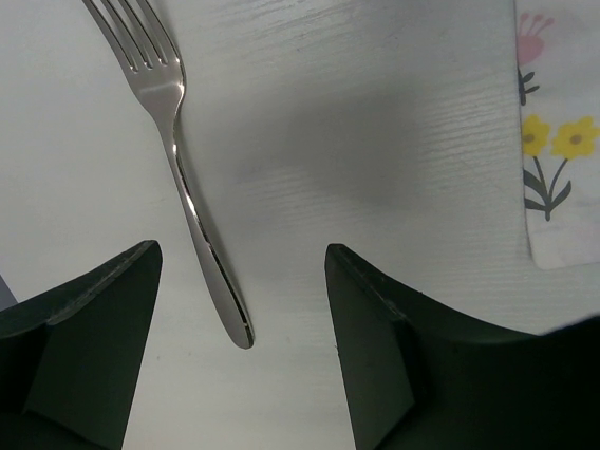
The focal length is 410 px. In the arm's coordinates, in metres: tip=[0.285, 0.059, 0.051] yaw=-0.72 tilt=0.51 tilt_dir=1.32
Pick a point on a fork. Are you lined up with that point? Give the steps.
Fork: at (146, 53)
Spot straight below the gripper: (265, 208)
Error right in the image ≈ -0.049 m
Error up in the image ≈ 0.063 m
Image right, in the arm's axes = (cos(yaw), sin(yaw)) = (cos(-0.72), sin(-0.72)) = (0.752, -0.659)
Image up, in the arm's axes = (-sin(yaw), cos(yaw)) = (0.659, 0.752)
Move = error right * image right + error up * image up = -0.049 * (0.752, -0.659) + 0.063 * (0.659, 0.752) = (0.005, 0.080) m
New position = tip + move = (0.285, 0.059) + (0.005, 0.080) = (0.290, 0.139) m
Length of the move = sqrt(0.005^2 + 0.080^2) = 0.080 m
Lined up (within 0.02 m)? 0.080 >= 0.02, so no
